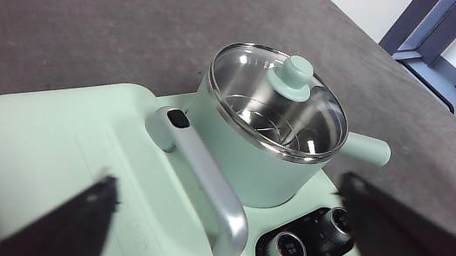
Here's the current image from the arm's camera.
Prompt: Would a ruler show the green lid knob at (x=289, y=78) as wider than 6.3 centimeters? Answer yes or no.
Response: No.

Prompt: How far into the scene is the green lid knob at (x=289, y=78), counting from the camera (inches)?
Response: The green lid knob at (x=289, y=78) sits about 14.7 inches away.

